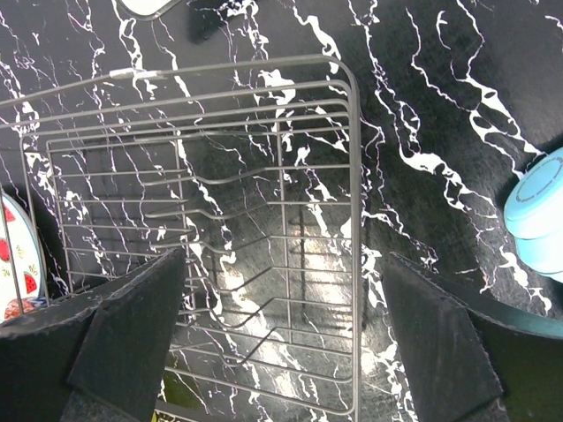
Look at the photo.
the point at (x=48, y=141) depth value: 44 centimetres.
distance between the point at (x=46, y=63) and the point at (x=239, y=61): 27 centimetres.
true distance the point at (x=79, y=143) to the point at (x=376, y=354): 41 centimetres.
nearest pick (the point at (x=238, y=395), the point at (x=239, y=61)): The point at (x=239, y=61).
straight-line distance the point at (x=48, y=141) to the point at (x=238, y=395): 39 centimetres.
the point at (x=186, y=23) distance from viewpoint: 34 centimetres.
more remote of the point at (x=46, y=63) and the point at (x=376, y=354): The point at (x=46, y=63).
